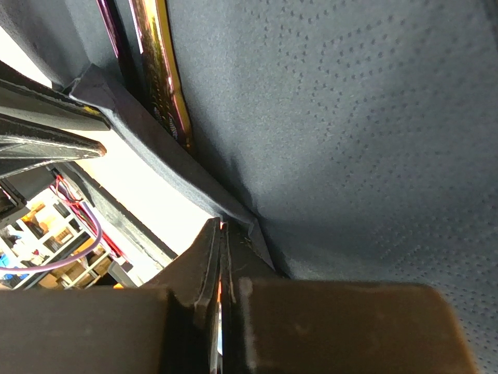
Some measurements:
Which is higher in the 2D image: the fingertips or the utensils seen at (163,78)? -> the utensils seen at (163,78)
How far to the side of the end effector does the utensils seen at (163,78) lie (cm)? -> left 1.7
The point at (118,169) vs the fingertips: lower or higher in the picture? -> higher
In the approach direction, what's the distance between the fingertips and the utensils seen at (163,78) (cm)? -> 0.6
